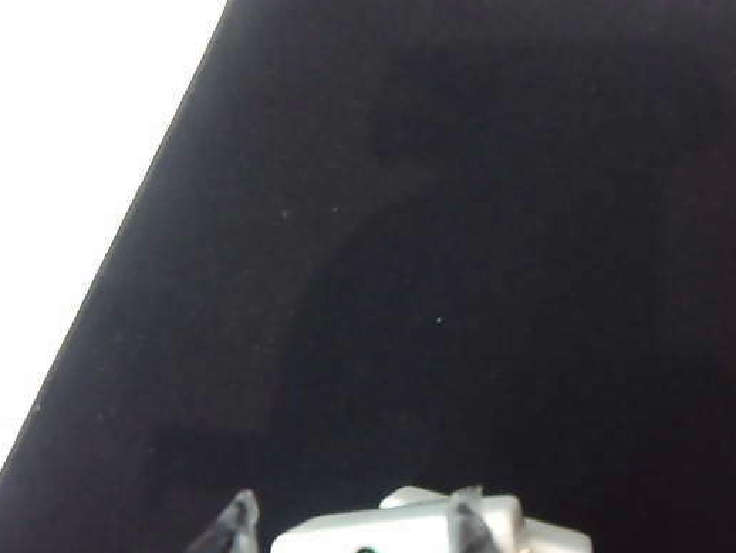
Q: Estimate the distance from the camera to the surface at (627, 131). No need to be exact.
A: Approx. 15 cm.
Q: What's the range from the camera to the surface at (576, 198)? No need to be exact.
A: Approx. 15 cm.
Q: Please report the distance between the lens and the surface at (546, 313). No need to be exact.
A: Approx. 15 cm.
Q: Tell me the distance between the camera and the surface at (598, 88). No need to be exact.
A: Approx. 16 cm.
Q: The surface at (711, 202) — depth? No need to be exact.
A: Approx. 14 cm.
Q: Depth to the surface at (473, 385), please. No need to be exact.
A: Approx. 15 cm.
